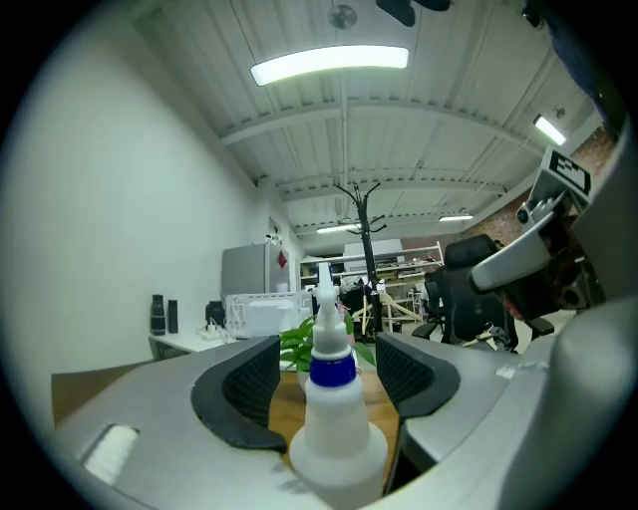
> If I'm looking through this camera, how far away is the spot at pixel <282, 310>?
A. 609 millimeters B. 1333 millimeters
A. 609 millimeters
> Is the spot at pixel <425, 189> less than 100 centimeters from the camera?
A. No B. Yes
A. No
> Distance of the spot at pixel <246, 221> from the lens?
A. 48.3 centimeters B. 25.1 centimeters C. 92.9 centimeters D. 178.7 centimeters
D. 178.7 centimeters
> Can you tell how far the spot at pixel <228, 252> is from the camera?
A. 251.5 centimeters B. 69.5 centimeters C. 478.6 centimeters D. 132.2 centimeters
D. 132.2 centimeters
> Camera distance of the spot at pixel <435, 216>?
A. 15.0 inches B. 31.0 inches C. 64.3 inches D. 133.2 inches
D. 133.2 inches
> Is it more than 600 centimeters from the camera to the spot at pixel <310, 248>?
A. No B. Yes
A. No
